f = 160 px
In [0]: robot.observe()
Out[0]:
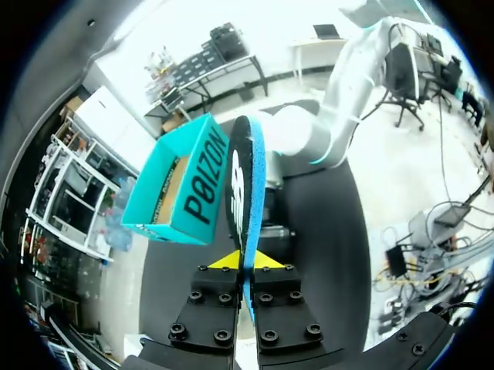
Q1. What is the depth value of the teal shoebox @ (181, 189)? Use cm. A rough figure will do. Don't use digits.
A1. Thirty-six centimetres.

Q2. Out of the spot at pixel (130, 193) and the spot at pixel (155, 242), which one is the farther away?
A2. The spot at pixel (130, 193).

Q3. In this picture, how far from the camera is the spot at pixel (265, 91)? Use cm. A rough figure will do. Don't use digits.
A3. Two hundred twenty-eight centimetres.

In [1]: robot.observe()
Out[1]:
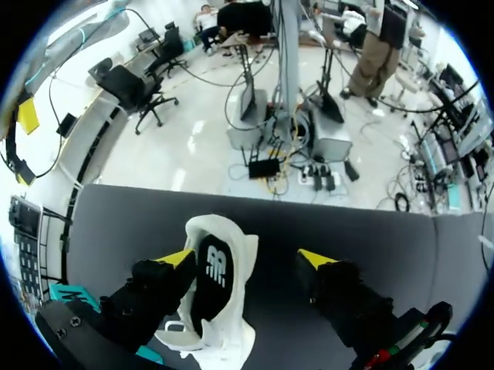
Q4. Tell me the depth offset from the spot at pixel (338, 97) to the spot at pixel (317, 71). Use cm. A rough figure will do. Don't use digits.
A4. Twenty-nine centimetres.

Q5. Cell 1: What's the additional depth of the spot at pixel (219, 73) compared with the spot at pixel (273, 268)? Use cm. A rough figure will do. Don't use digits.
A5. One hundred sixty-five centimetres.

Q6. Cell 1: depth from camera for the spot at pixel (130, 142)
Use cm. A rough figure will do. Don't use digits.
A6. One hundred sixty-four centimetres.

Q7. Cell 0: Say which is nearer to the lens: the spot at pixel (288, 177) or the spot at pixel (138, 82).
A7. The spot at pixel (288, 177).

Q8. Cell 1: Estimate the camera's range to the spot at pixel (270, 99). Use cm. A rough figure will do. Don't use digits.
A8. One hundred fifty-three centimetres.

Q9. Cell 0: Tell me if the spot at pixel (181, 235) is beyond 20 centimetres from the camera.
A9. Yes.

